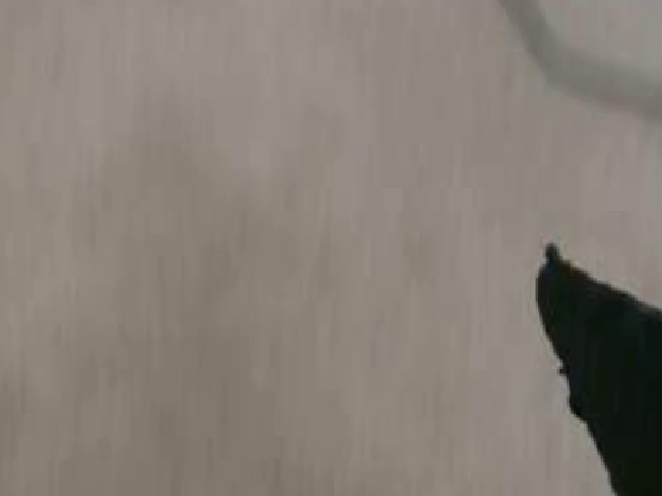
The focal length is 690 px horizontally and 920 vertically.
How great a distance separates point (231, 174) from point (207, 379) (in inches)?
6.80

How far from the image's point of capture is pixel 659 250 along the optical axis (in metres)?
0.649

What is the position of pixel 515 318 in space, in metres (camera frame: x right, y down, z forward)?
(0.141, 0.043, 0.580)

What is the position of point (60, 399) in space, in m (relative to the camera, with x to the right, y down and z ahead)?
(-0.194, 0.081, 0.467)

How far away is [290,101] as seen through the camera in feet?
2.254

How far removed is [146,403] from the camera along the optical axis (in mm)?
479

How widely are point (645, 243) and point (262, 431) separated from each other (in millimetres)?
368

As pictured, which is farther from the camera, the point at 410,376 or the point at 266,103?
the point at 266,103

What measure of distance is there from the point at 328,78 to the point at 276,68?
2.10 inches

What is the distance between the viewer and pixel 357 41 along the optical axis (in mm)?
757

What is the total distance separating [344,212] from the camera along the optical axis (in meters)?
0.616

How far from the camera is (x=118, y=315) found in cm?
51.5

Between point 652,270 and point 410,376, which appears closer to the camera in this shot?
point 410,376

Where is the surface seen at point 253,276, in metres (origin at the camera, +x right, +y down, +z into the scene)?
(-0.064, 0.017, 0.559)

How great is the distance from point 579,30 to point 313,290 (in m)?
0.432

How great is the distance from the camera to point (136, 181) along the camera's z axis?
1.955 ft

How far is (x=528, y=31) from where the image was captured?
31.79 inches

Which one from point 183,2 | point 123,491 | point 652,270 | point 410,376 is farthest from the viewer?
point 183,2

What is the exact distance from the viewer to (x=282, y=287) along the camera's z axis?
559 millimetres

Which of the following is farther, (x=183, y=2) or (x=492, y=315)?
(x=183, y=2)

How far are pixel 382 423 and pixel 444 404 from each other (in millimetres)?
49

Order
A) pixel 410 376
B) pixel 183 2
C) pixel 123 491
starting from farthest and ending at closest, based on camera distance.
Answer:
pixel 183 2 → pixel 410 376 → pixel 123 491

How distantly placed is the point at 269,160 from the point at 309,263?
0.329 ft
